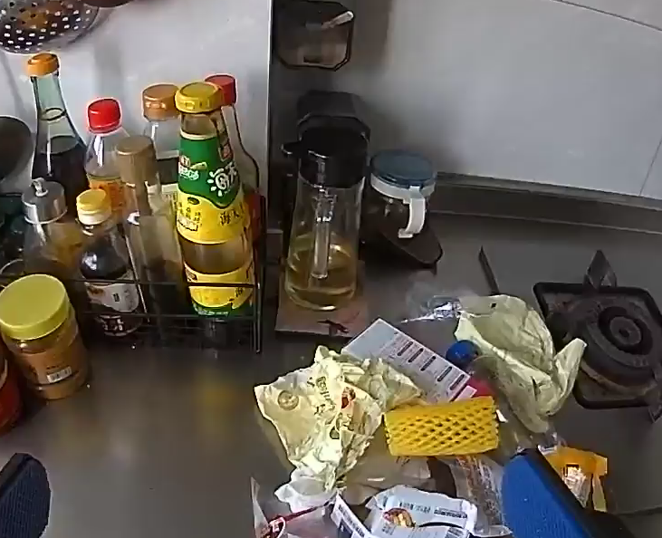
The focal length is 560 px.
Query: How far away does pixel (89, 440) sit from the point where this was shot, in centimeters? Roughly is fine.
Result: I'd say 46 cm.
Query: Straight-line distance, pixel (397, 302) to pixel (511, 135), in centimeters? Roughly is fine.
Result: That's roughly 31 cm.
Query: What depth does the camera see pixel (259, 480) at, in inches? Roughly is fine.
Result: About 18 in.
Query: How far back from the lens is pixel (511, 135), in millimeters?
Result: I'd say 743 mm.
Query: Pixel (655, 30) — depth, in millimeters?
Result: 629 mm from the camera.
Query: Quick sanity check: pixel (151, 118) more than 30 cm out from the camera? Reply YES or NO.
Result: YES.
